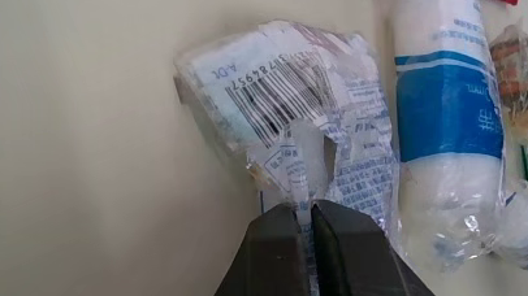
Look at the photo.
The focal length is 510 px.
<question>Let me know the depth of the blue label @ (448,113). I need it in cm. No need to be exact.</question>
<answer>18</answer>
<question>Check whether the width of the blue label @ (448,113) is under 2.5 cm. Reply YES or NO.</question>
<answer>NO</answer>
